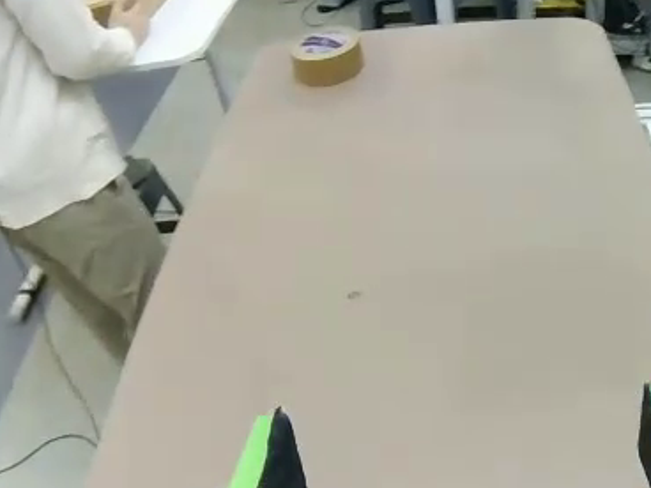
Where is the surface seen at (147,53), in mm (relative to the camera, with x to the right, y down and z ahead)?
(-365, -377, 1223)

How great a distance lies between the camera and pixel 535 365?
0.557 m

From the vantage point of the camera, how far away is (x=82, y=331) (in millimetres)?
1965

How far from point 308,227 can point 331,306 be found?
127 mm

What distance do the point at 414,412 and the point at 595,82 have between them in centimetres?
56.6

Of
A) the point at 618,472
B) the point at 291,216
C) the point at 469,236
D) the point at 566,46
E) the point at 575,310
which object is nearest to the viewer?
the point at 618,472

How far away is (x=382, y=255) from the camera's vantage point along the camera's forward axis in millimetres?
695

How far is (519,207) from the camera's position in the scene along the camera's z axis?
0.698 meters

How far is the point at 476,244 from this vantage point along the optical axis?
67.3 cm

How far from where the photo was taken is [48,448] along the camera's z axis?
168.9 cm

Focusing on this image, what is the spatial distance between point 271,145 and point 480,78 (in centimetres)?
31.9

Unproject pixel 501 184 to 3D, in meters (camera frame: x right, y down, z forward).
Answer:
(0.206, -0.070, 0.732)

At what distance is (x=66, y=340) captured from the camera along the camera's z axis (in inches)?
76.78

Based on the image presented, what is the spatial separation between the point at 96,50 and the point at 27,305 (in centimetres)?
142.1

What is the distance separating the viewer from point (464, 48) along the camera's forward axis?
0.963 meters

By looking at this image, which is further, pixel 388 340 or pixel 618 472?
pixel 388 340

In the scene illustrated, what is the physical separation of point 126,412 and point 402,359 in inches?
11.20

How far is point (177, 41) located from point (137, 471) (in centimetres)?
91.2

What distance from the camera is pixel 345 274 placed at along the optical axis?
685mm

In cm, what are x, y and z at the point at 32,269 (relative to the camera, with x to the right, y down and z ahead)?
(-106.9, 9.7, 217.2)

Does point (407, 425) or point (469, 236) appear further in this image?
point (469, 236)

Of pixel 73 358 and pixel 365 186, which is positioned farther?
pixel 73 358

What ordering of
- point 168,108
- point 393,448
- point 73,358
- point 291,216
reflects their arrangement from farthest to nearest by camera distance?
point 168,108
point 73,358
point 291,216
point 393,448
